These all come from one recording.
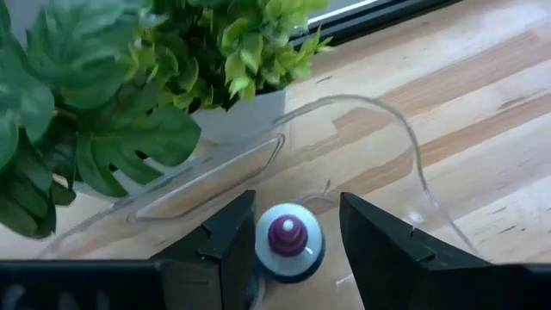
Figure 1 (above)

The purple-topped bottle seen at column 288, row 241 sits 15 mm from the gripper's fingertips.
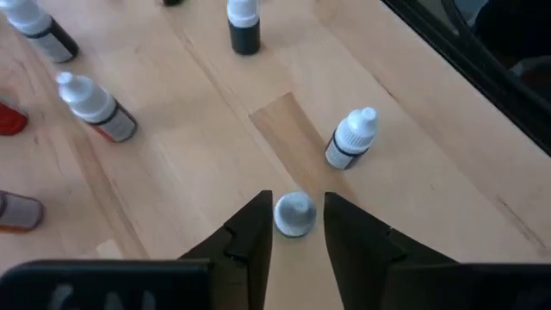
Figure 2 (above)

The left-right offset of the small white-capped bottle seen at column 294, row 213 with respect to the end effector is 4 mm to the left.
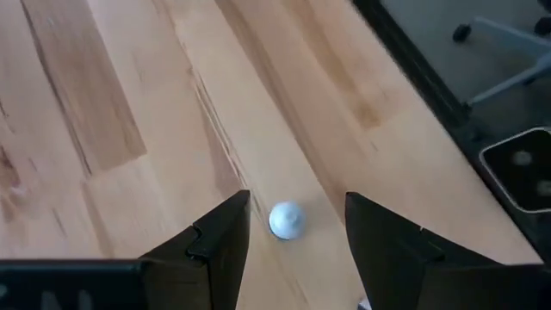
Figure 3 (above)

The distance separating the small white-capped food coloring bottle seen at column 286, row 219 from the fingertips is 17 mm.
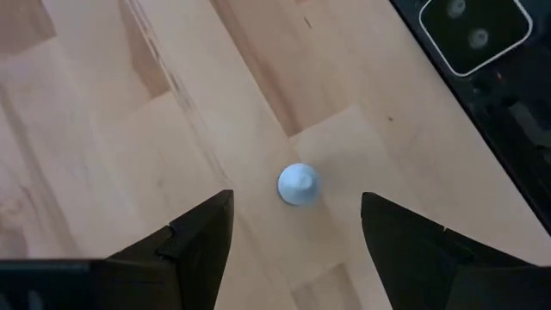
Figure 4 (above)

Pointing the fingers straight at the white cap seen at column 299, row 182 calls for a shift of 2 mm to the left and 11 mm up.
